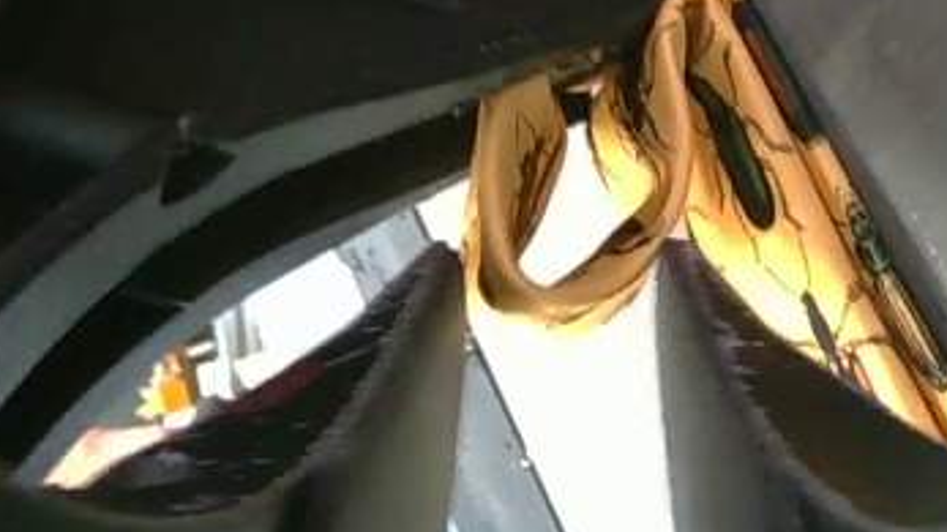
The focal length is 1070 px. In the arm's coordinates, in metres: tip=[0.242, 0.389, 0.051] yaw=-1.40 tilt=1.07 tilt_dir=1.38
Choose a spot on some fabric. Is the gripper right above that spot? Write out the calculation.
Fabric: pixel (708, 140)
Going straight down, the gripper lands at: (718, 202)
Offset right in the picture ≈ -0.005 m
Offset up in the picture ≈ 0.008 m
Picture right, in the arm's axes = (cos(yaw), sin(yaw)) = (cos(-1.40), sin(-1.40)) = (0.170, -0.985)
Picture up, in the arm's axes = (-sin(yaw), cos(yaw)) = (0.985, 0.170)
Move = offset right * picture right + offset up * picture up = -0.005 * (0.170, -0.985) + 0.008 * (0.985, 0.170) = (0.007, 0.006) m
Target = tip + move = (0.242, 0.389) + (0.007, 0.006) = (0.249, 0.395) m
Distance to move = sqrt(0.007^2 + 0.006^2) = 0.009 m
Lined up (within 0.02 m)? 0.009 < 0.02, so yes
